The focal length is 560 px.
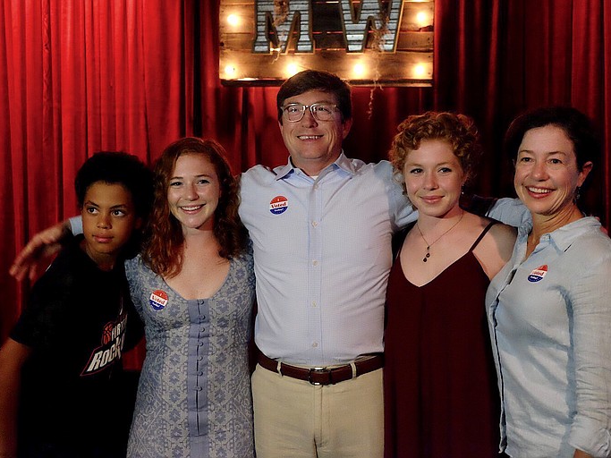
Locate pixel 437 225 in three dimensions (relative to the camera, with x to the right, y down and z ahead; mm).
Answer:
(443, -11, 1896)

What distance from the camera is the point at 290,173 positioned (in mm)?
2103

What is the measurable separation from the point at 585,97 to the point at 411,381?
2.20 metres

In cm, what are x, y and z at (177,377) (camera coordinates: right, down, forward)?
(-43, 50, 189)

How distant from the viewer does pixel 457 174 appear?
1.83 m

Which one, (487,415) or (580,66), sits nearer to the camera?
(487,415)

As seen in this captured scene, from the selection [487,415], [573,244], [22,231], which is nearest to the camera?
[573,244]

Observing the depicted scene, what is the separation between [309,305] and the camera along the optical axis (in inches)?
76.1

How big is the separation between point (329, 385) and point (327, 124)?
931 mm

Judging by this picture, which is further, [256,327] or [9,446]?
[256,327]

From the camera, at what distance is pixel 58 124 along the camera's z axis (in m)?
3.76

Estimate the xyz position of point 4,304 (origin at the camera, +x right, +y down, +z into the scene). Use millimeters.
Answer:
(-2073, 520, 3911)

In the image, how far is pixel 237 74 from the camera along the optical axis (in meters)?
3.38

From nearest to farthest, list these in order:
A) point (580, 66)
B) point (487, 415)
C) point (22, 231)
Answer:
point (487, 415) < point (580, 66) < point (22, 231)

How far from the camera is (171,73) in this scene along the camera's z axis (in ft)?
11.6

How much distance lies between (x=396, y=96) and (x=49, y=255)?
2229 mm

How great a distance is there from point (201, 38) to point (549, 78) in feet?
6.90

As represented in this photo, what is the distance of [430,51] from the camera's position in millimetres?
3225

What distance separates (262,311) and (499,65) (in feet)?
7.12

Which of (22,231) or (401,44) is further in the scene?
(22,231)

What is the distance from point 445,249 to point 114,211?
1.11 m

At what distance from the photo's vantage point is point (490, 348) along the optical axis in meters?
1.75

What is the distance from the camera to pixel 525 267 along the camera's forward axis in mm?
1528
